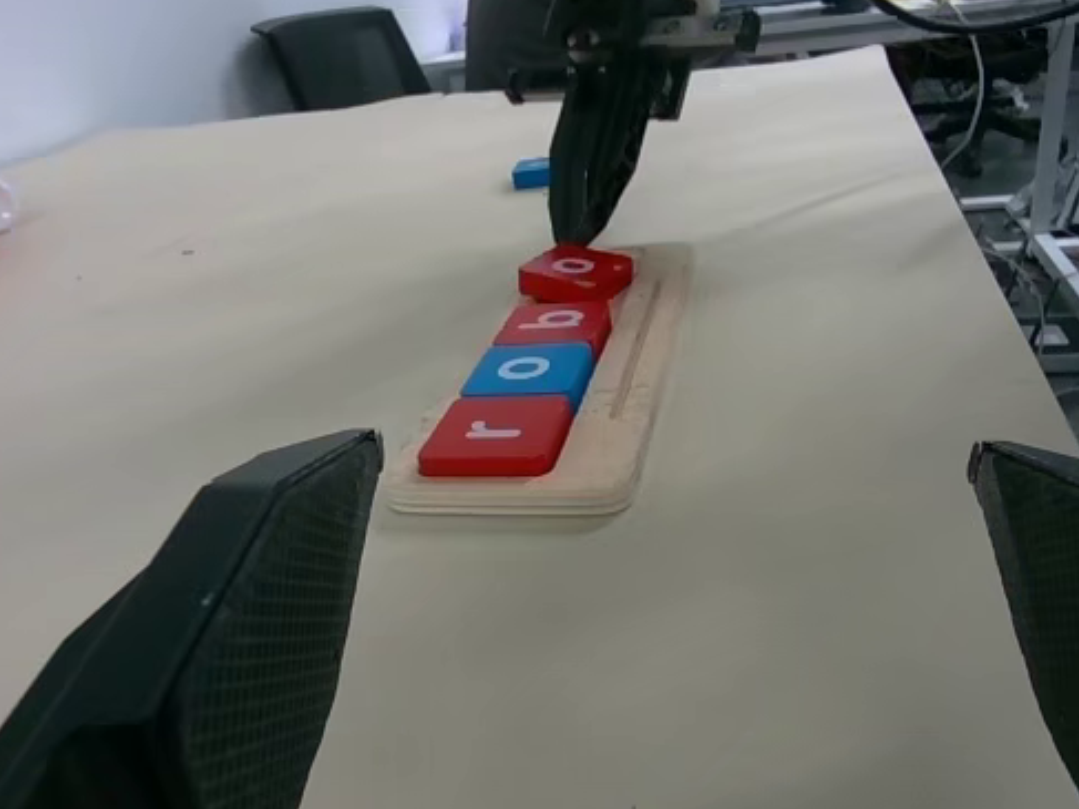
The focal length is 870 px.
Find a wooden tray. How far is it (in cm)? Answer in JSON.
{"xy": [592, 482], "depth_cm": 18.8}
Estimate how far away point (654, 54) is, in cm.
30.3
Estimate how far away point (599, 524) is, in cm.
18.5
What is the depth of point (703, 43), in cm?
30.3
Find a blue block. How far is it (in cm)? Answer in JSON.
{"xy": [552, 366], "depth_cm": 22.9}
